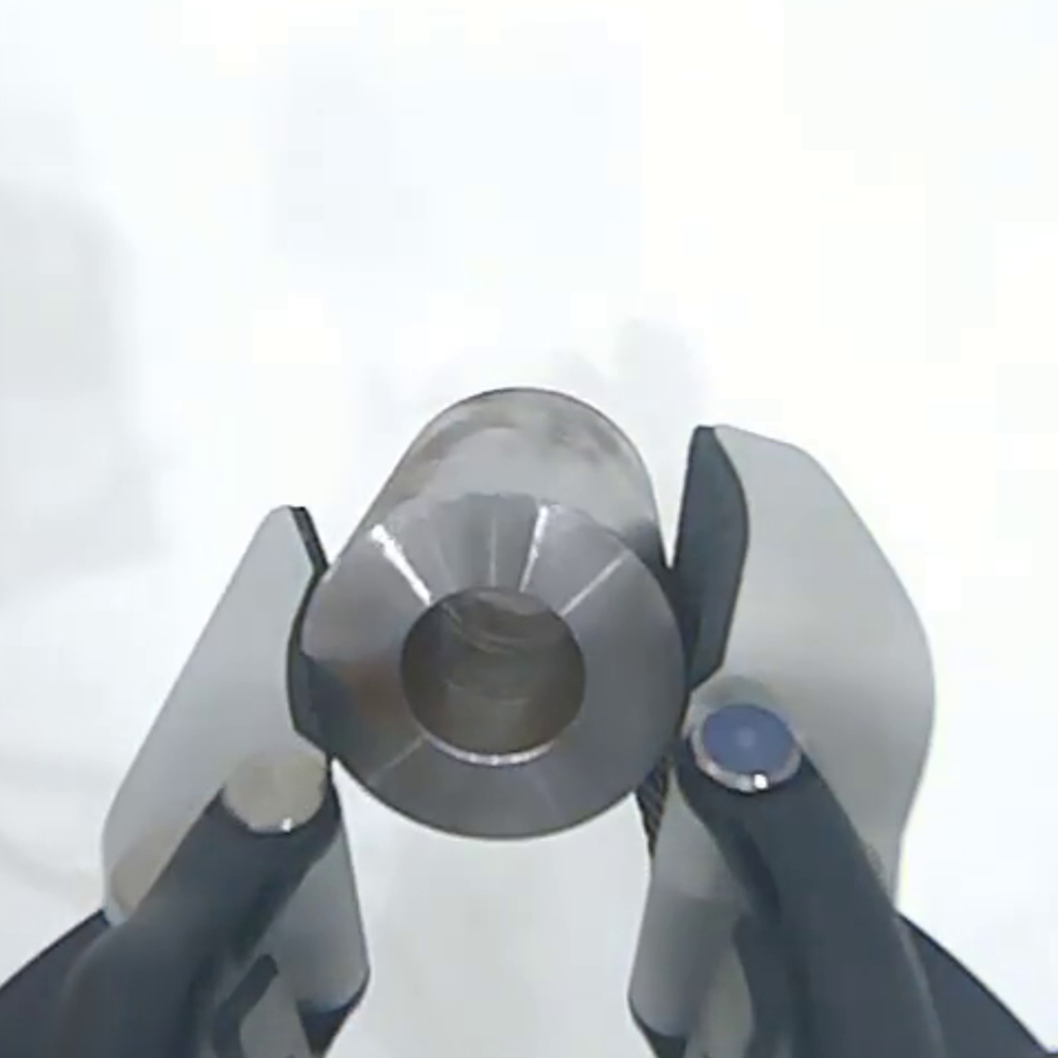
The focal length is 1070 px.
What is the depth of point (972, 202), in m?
0.18
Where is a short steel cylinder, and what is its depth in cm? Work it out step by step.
Location: (503, 640)
Endpoints: (299, 654), (662, 585)
Size in pixels = sqrt((662 - 299)**2 + (654 - 585)**2) = 369 px
True size ~ 3.4 cm
Depth = focal length * true size / size in pixels = 1070 * 3.4 / 369 = 9.9 cm
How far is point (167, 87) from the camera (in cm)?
19.5
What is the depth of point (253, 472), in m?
0.21
